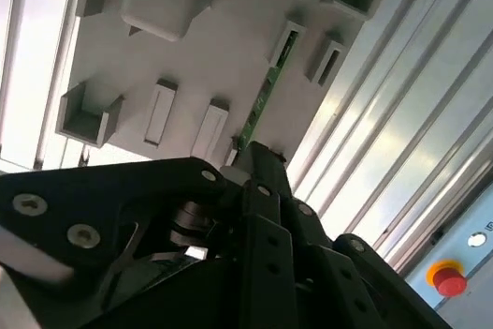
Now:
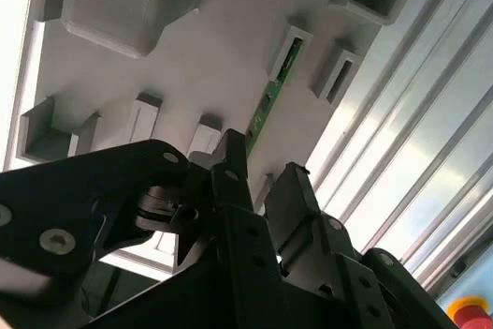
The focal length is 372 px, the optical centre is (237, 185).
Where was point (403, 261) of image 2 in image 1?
[389, 231]
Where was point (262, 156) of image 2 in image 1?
[264, 133]
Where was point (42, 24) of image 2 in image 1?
[78, 20]
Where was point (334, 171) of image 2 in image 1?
[326, 148]
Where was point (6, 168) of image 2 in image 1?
[40, 146]
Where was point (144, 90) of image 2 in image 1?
[163, 76]
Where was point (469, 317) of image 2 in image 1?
[445, 277]
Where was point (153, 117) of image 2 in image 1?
[171, 99]
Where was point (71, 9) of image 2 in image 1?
[128, 5]
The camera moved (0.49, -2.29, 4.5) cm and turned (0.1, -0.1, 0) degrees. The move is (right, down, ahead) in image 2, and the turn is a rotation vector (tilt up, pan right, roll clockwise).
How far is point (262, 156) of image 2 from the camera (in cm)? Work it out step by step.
Match in image 1: (264, 133)
Lens distortion: small
Without the rotation = (264, 133) rotated by (-0.1, 0.1, 0) degrees = (265, 134)
Parallax in y = 134 - 156 = -22 px
Pixels from centre = 134 - 185 = -51 px
Depth = (focal length * move down - pixels from centre * move ahead) / parallax = (372 * (-2.29) - (-51) * 4.5) / (-22) = (-851.88 - (-229.5)) / (-22) = -622.38 / (-22) = 28.3 cm
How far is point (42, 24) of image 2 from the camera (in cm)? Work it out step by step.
Match in image 1: (78, 20)
Lens distortion: small
Without the rotation = (78, 20) rotated by (-0.1, 0.1, 0) degrees = (79, 21)
Parallax in x = 79 - 42 = 37 px
Pixels from centre = 79 - 237 = -158 px
Depth = (focal length * move right - pixels from centre * move ahead) / parallax = (372 * 0.49 - (-158) * 4.5) / 37 = (182.28 - (-711)) / 37 = 893.28 / 37 = 24.1 cm
